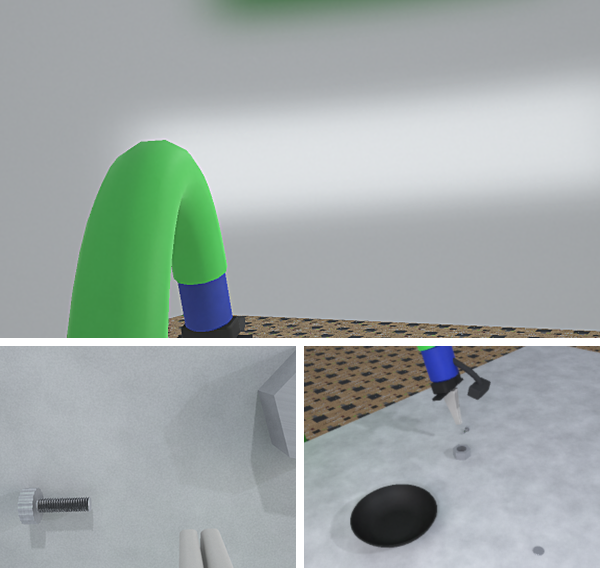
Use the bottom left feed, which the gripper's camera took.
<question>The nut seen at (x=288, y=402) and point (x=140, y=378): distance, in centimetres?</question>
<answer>That's roughly 5.4 centimetres.</answer>
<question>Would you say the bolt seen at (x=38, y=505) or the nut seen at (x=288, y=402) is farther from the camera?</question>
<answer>Probably the bolt.</answer>
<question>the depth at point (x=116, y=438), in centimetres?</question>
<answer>Close to 14.6 centimetres.</answer>
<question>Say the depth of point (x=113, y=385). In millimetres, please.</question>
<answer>I'd estimate 141 millimetres.</answer>
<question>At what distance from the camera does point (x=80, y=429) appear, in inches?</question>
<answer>5.7 inches or so.</answer>
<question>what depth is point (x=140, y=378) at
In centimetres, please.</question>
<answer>14.0 centimetres or so.</answer>
